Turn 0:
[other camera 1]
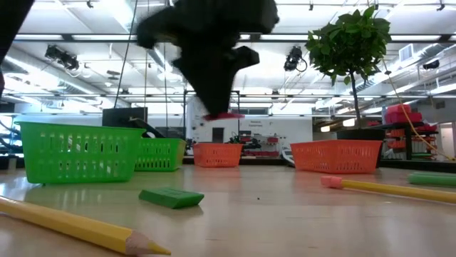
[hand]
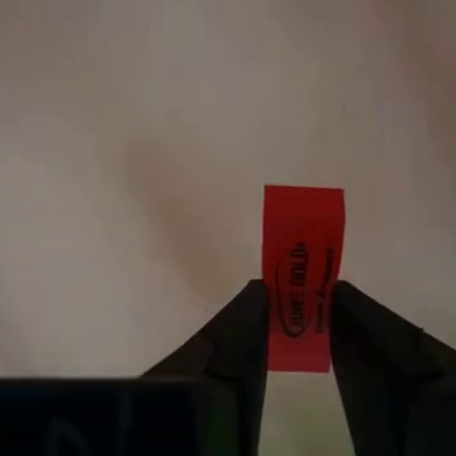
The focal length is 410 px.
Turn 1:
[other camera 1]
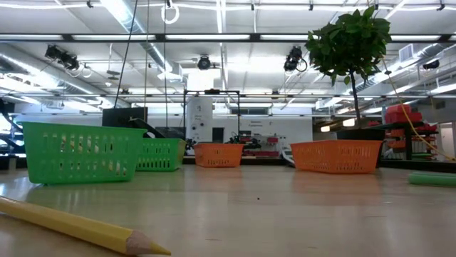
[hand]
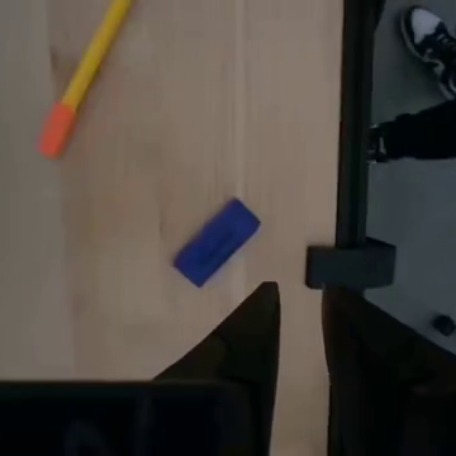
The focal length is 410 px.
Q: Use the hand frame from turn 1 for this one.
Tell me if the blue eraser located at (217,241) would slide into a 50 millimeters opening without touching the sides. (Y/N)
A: Y.
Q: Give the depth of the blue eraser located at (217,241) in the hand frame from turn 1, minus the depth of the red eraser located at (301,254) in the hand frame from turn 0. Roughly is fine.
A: 129 millimeters.
